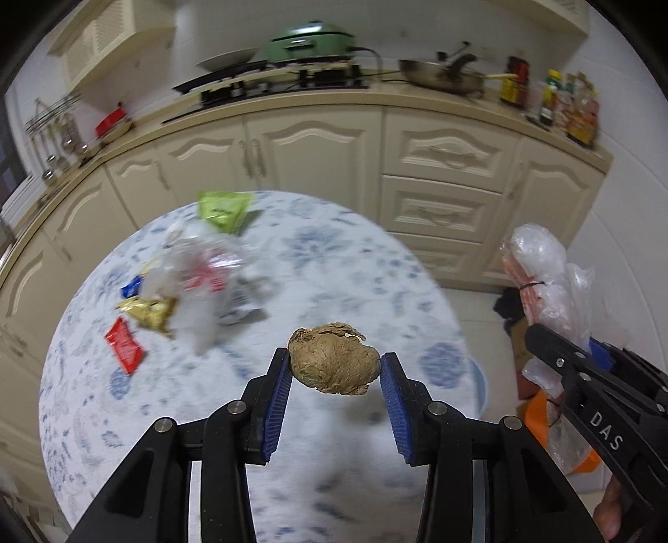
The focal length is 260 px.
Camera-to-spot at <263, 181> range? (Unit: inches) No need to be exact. I'd estimate 32 inches.
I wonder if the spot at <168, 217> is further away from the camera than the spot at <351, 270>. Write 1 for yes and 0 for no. 1
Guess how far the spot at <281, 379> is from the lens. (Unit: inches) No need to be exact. It's about 4 inches away.
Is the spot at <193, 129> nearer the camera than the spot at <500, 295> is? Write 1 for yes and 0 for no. 1
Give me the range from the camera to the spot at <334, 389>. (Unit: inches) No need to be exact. Close to 4 inches.
